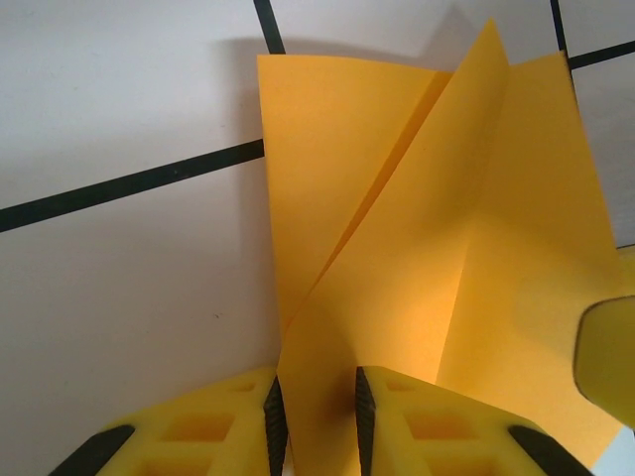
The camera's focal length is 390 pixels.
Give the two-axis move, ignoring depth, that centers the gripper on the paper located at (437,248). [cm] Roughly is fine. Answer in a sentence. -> Before approaching the paper located at (437,248), the arm must first move 3 centimetres to the right and 2 centimetres up.
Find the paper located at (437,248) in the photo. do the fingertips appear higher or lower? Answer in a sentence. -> In the photo, the fingertips appear lower than the paper located at (437,248).
